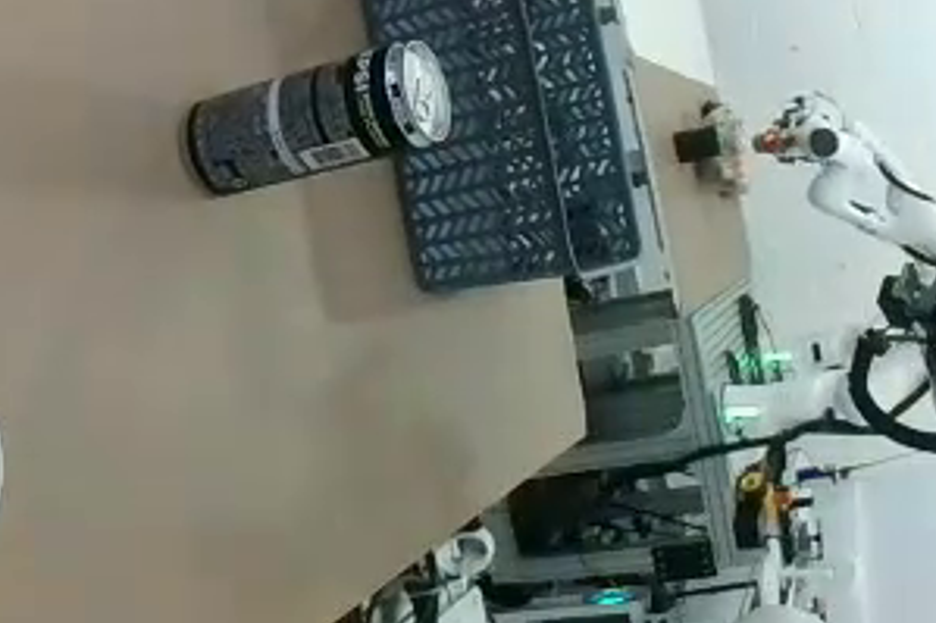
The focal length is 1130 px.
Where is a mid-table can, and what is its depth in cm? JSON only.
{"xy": [327, 111], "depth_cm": 55.1}
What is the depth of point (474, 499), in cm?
89.5
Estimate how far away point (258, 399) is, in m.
0.634
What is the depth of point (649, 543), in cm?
294.2
